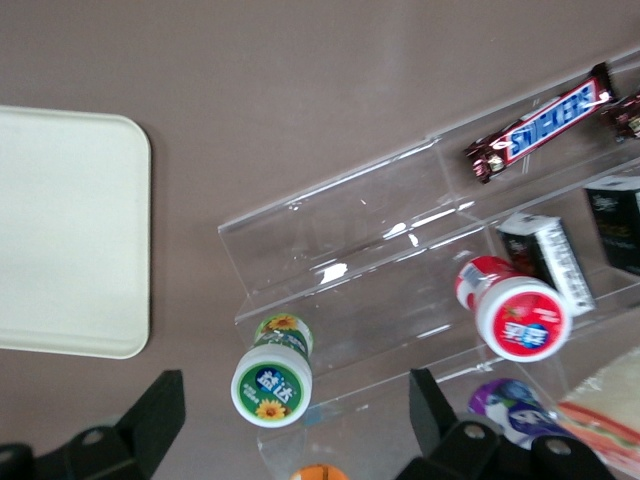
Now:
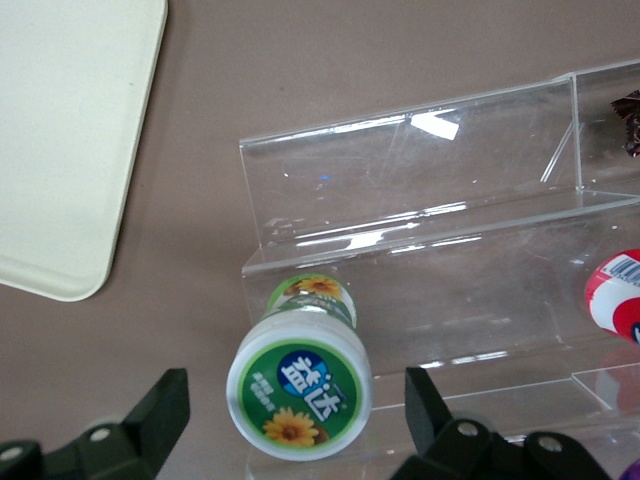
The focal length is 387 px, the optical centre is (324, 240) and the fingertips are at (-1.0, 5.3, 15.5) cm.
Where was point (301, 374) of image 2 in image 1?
[268, 380]
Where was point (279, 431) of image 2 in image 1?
[264, 412]
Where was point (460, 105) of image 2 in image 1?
[363, 171]
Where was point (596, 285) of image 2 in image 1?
[457, 285]
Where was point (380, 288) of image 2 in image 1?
[324, 313]
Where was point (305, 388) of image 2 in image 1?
[272, 387]
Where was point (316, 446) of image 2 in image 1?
[286, 417]
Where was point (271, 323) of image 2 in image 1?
[248, 356]
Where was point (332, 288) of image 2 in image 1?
[290, 322]
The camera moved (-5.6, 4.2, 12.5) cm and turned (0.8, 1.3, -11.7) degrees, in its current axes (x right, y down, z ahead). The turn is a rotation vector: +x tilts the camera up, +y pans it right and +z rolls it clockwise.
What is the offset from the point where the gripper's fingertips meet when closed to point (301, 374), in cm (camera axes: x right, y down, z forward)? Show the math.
In image 1: (268, 380)
Lens distortion: small
Corrected for the turn = (268, 380) rotated by (-0.8, -1.3, 11.7) degrees = (231, 371)
Parallax in x = 231 - 301 = -70 px
Pixels from centre = 231 - 324 = -93 px
Depth = (focal length * move right - pixels from centre * move ahead) / parallax = (387 * (-5.6) - (-93) * 12.5) / (-70) = (-2167.2 - (-1162.5)) / (-70) = -1004.7 / (-70) = 14.4 cm
Right of the camera = (x - centre x) * depth / focal length = (301 - 324) * 14.4 / 387 = -0.9 cm
Down from the camera = (y - centre y) * depth / focal length = (374 - 240) * 14.4 / 387 = 5.0 cm
From the fingertips = (right, down, depth) - fingertips = (-0.9, 5.0, 14.4) - (-1.0, 5.3, 15.5) = (0.1, -0.3, -1.1) cm
If I closed now, would that point be between the fingertips? yes
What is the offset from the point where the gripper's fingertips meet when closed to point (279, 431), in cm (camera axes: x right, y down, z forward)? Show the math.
In image 1: (264, 412)
Lens distortion: small
Corrected for the turn = (264, 412) rotated by (-0.8, -1.3, 11.7) degrees = (220, 402)
Parallax in x = 220 - 279 = -59 px
Pixels from centre = 220 - 324 = -104 px
Depth = (focal length * move right - pixels from centre * move ahead) / parallax = (387 * (-5.6) - (-104) * 12.5) / (-59) = (-2167.2 - (-1300)) / (-59) = -867.2 / (-59) = 14.7 cm
Right of the camera = (x - centre x) * depth / focal length = (279 - 324) * 14.7 / 387 = -1.7 cm
Down from the camera = (y - centre y) * depth / focal length = (431 - 240) * 14.7 / 387 = 7.3 cm
From the fingertips = (right, down, depth) - fingertips = (-1.7, 7.3, 14.7) - (-1.0, 5.3, 15.5) = (-0.7, 2.0, -0.8) cm
If I closed now, would that point be between the fingertips? no
